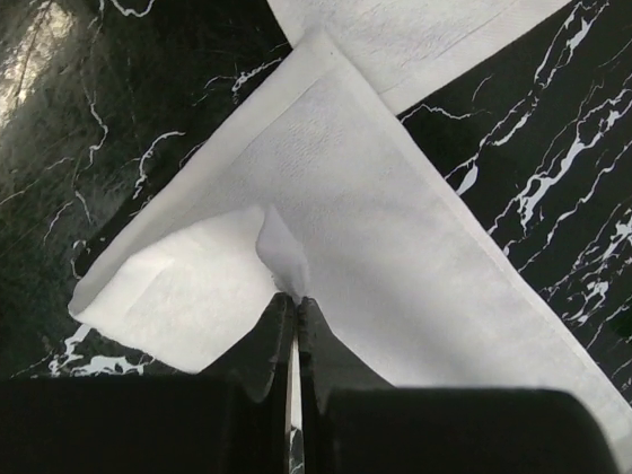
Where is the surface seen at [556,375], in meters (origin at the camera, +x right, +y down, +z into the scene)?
(0.213, 0.122, 0.388)

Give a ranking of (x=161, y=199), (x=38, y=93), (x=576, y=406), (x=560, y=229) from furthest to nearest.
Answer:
1. (x=560, y=229)
2. (x=161, y=199)
3. (x=38, y=93)
4. (x=576, y=406)

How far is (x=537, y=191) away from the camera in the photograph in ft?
0.960

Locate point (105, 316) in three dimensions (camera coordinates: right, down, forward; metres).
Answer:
(-0.109, 0.041, 0.223)

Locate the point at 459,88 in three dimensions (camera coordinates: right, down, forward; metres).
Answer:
(0.078, -0.081, 0.243)

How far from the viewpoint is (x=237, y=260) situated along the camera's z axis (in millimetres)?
235

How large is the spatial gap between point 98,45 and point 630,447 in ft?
2.087

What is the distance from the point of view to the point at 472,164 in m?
0.266

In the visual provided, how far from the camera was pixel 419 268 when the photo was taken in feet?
0.918

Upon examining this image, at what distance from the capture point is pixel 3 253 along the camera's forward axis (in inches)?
7.96

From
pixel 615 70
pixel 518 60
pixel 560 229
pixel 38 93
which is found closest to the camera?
pixel 38 93

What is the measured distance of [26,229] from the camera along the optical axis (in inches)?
7.92

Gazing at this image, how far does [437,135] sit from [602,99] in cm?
11.6

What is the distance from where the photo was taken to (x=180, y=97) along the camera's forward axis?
199 mm

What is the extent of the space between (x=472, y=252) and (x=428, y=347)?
0.245 feet

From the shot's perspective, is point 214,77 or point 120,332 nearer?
point 214,77

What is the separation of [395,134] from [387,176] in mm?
23

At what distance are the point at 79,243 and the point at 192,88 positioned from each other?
0.306ft

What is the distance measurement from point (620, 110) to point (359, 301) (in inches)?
8.14

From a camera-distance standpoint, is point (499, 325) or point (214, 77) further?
point (499, 325)

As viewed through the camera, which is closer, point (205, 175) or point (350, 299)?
point (205, 175)

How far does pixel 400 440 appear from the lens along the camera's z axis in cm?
3.1

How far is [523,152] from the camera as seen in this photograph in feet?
0.904
